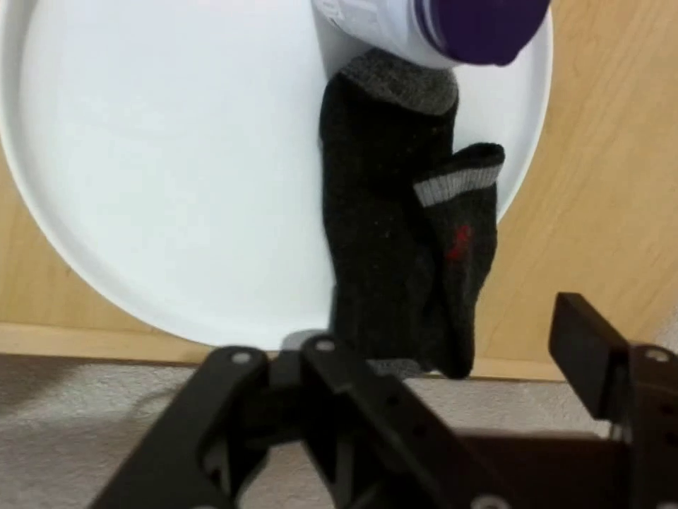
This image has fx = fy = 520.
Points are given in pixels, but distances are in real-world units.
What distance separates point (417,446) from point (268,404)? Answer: Around 4.2 centimeters
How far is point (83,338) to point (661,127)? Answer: Around 39.4 centimeters
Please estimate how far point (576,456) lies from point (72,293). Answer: Around 26.1 centimeters
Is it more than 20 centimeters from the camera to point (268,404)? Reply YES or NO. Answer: NO
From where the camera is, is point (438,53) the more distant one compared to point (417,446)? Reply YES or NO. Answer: YES
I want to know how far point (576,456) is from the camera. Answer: Around 8.8 centimeters
